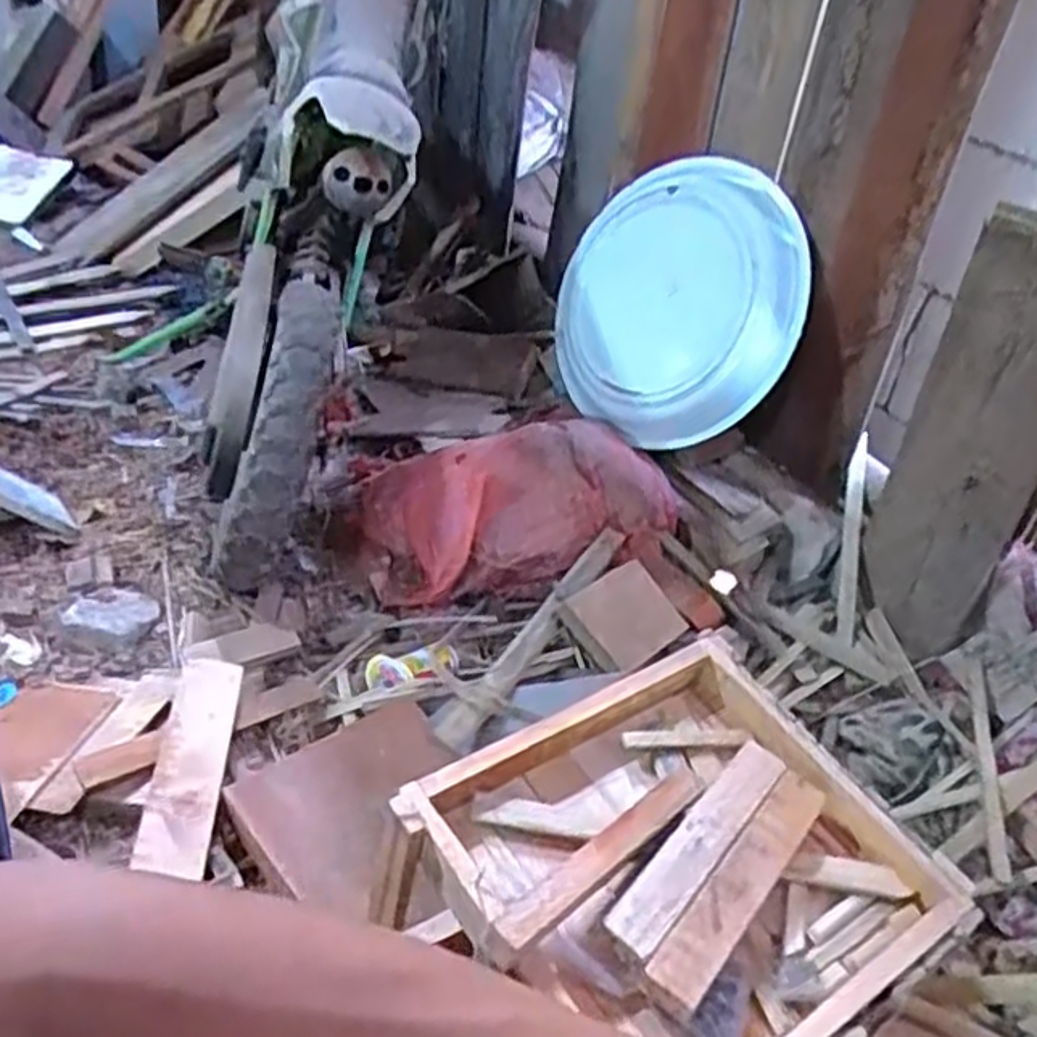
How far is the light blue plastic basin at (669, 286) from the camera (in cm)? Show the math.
Edge pixels: (684, 157), (684, 448)
True size ≈ 38.9 cm
Size in pixels = 448 − 157 = 291 px
Focal length ≈ 960 px
Depth = focal length × true size / size in pixels = 960 × 38.9 / 291 = 128.3 cm
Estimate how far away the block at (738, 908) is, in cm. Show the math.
Edge pixels: (805, 782), (659, 1003)
True size ≈ 15.0 cm
Size in pixels = √((805 − 659)² + (1003 − 782)²) = 265 px
Depth = focal length × true size / size in pixels = 960 × 15.0 / 265 = 54.3 cm
